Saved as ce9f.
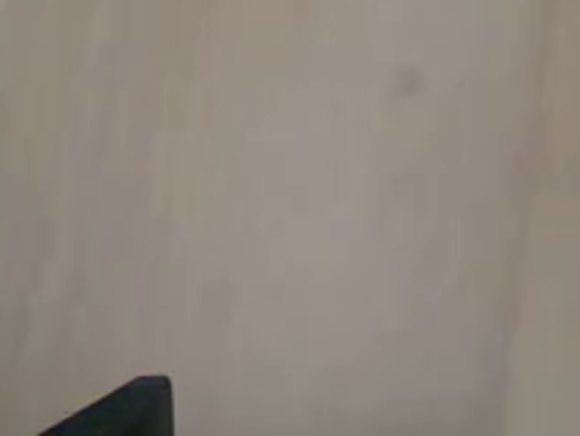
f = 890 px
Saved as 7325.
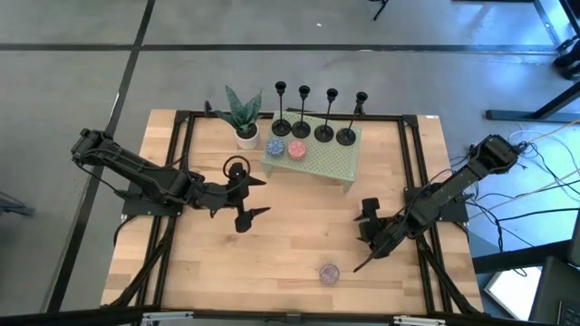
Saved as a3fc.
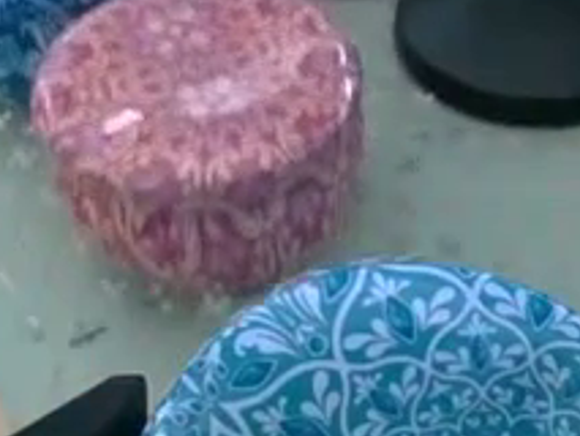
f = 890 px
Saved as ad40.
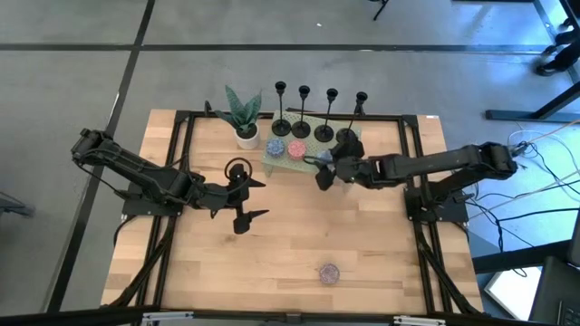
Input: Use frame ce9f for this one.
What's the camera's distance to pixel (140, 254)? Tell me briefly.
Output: Roughly 14.0 centimeters.
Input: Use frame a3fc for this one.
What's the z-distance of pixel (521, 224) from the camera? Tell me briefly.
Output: Depth: 18.7 centimeters.
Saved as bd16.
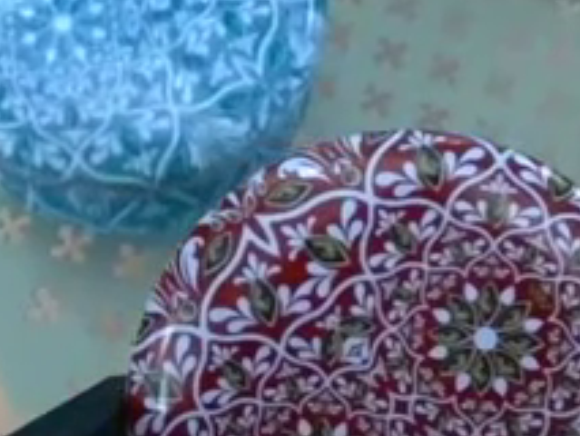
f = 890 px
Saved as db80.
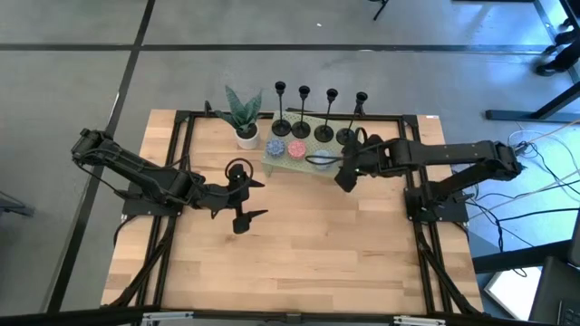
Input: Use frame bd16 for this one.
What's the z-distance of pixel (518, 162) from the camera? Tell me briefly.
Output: About 9.1 centimeters.
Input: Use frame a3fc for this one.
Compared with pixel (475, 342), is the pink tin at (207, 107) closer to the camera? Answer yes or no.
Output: No.
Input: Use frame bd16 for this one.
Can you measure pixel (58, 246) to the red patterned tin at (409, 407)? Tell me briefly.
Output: Just about 8.7 centimeters.
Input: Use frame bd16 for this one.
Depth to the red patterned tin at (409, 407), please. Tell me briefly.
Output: Looks like 8.8 centimeters.
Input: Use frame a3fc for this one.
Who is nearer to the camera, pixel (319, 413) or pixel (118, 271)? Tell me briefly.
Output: Pixel (319, 413), by the look of it.
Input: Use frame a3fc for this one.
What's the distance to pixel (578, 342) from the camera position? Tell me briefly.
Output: The depth is 8.8 centimeters.
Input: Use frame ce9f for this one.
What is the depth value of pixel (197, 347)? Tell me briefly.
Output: The depth is 13.8 centimeters.
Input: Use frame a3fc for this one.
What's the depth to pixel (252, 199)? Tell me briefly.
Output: The camera is 15.3 centimeters from pixel (252, 199).
